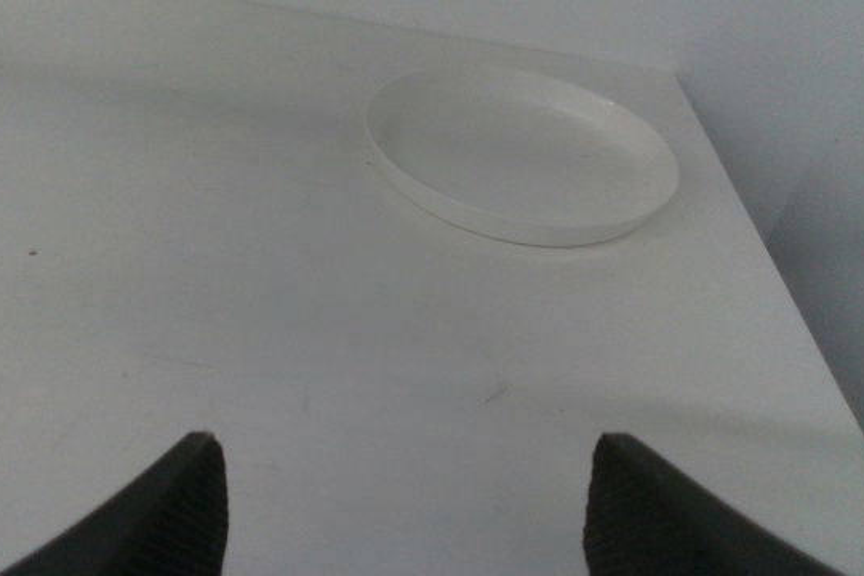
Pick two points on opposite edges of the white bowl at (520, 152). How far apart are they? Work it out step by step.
Actual size ~ 18.0 cm
Edges: (367, 126), (676, 188)
Size in pixels = sqrt((676 - 367)**2 + (188 - 126)**2) = 315 px
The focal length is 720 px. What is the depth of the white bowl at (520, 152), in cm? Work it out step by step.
Distance = focal length * actual size / size in pixels = 720 * 18.0 / 315 = 41.1 cm
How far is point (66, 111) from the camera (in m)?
0.425
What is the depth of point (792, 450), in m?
0.283
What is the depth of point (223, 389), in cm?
27.4
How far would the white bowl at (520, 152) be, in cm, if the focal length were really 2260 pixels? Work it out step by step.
Distance = focal length * actual size / size in pixels = 2260 * 18.0 / 315 = 129.1 cm
